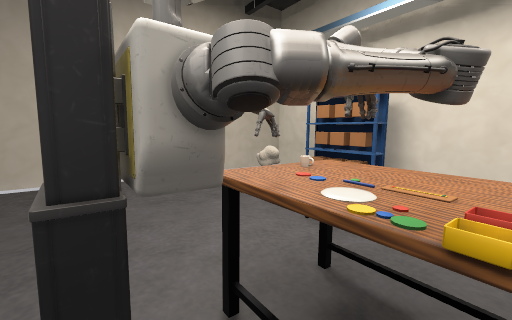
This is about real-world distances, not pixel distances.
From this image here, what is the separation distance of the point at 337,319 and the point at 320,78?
4.768 feet

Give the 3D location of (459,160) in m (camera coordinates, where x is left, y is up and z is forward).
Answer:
(-3.257, -0.008, 3.979)

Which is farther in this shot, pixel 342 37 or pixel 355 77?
pixel 342 37

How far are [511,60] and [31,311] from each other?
5.671 m

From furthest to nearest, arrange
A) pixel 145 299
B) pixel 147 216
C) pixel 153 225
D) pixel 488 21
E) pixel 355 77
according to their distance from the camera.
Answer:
pixel 488 21
pixel 147 216
pixel 153 225
pixel 145 299
pixel 355 77

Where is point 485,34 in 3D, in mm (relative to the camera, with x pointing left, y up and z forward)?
(-3361, 1838, 3641)

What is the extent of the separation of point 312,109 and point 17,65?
225.68 inches

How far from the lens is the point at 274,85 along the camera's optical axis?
34.1 cm

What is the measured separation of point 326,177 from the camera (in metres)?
1.175

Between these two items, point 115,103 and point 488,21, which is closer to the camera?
point 115,103

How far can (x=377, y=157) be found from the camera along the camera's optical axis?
459.3cm

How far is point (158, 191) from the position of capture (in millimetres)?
420

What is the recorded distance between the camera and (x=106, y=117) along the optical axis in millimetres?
386

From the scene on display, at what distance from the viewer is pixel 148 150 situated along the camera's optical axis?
37.7cm

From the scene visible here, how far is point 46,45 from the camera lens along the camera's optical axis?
337 mm

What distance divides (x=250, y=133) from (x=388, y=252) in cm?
505.9

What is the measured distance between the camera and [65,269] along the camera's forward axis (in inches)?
14.24

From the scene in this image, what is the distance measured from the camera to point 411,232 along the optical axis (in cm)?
54.6

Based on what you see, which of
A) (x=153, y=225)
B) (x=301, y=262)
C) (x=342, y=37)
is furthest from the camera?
(x=153, y=225)

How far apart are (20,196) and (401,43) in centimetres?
676.5

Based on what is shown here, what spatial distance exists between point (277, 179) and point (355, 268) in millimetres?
1221

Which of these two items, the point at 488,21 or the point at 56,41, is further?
the point at 488,21

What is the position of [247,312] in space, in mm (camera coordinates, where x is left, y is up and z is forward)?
(48, -857, 1398)
